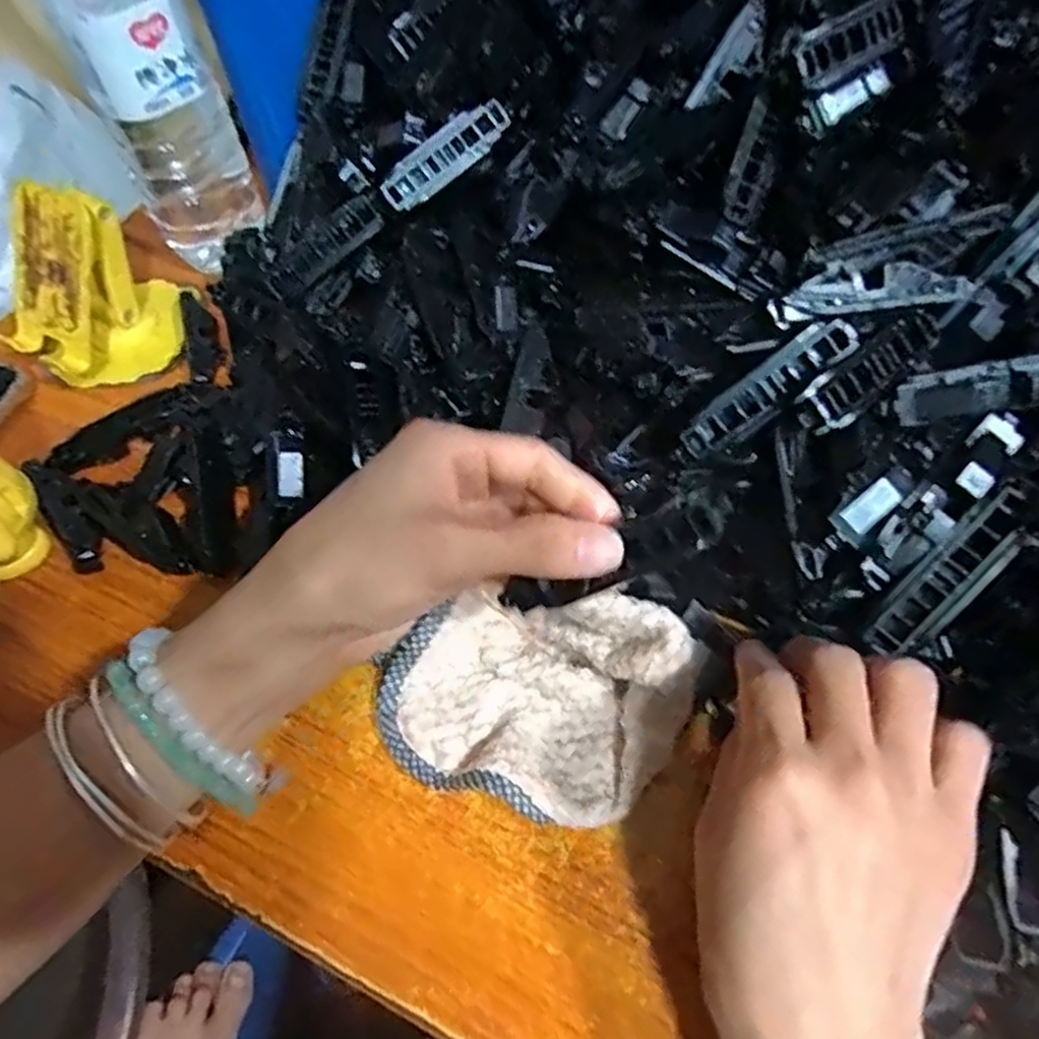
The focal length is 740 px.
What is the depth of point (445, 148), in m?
0.370
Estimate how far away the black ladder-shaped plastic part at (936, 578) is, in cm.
26.8
